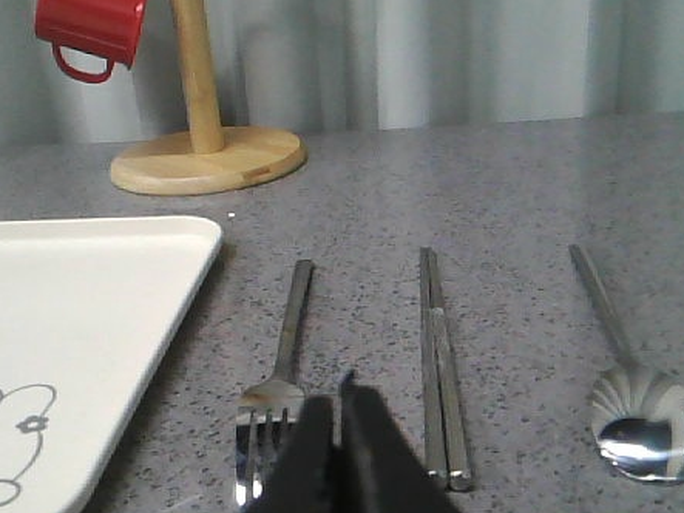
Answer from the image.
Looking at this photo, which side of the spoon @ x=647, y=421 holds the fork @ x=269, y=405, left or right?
left
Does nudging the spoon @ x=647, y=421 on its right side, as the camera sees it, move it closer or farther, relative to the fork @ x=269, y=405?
closer
